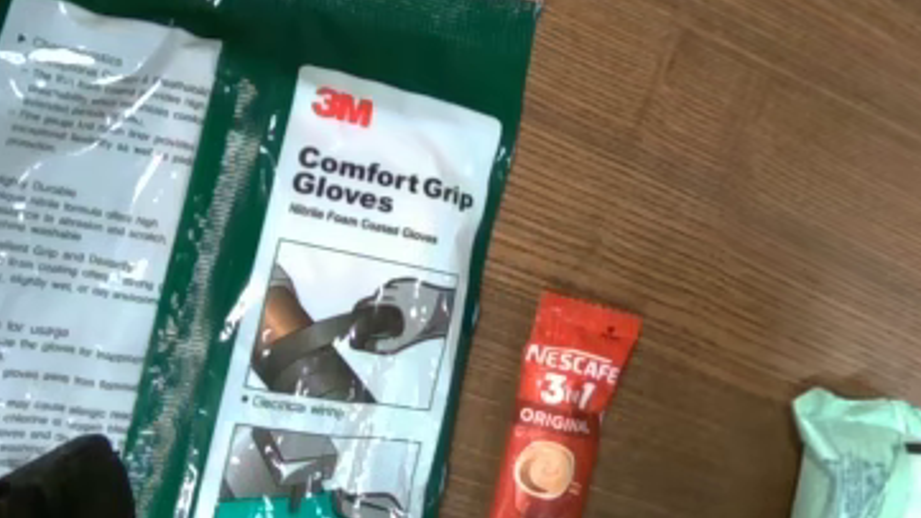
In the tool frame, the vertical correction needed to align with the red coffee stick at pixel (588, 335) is 7.6cm down.
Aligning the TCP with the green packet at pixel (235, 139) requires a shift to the left.
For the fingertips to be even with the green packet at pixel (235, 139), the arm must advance 12.5cm.
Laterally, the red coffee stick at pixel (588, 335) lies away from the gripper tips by 0.8cm right.
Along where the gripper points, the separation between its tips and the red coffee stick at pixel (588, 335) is 13.3cm.
